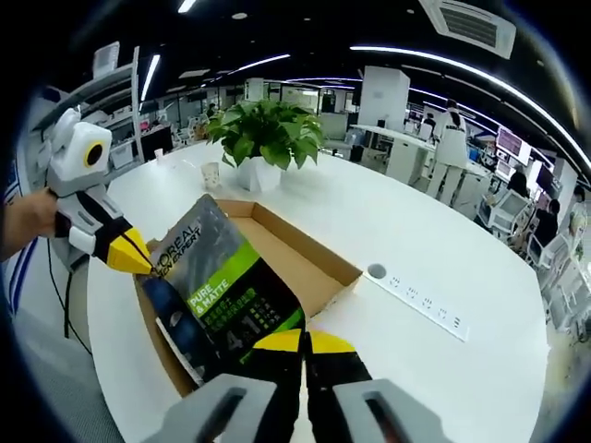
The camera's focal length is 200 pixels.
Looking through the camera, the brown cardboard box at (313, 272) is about 33.7 centimetres away.
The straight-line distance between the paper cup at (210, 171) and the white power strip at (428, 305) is 75.3 centimetres.
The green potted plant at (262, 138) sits 47.6 centimetres from the camera.
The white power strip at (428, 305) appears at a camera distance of 31.4 centimetres.
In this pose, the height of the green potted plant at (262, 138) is 27.6 centimetres.
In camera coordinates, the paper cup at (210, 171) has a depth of 61.0 centimetres.
